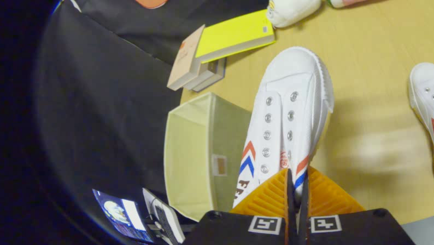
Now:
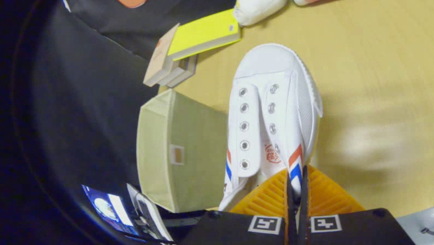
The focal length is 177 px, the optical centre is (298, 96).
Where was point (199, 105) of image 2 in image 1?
[240, 110]
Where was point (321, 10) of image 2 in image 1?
[357, 12]
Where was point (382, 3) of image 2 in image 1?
[415, 6]
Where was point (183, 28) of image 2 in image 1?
[210, 30]
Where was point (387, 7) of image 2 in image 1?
[422, 12]
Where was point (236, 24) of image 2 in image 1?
[270, 25]
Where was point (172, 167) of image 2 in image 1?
[215, 179]
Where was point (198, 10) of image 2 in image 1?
[223, 12]
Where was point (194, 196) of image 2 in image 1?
hidden
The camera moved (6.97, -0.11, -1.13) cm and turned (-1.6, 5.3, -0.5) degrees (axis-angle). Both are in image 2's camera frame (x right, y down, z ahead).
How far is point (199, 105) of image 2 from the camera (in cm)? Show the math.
Match in image 1: (240, 110)
Lens distortion: too large to triangulate
Depth by eye ≈ 34.4 cm
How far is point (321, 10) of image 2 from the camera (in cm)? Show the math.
Match in image 1: (357, 12)
Lens distortion: too large to triangulate
Depth by eye ≈ 44.4 cm
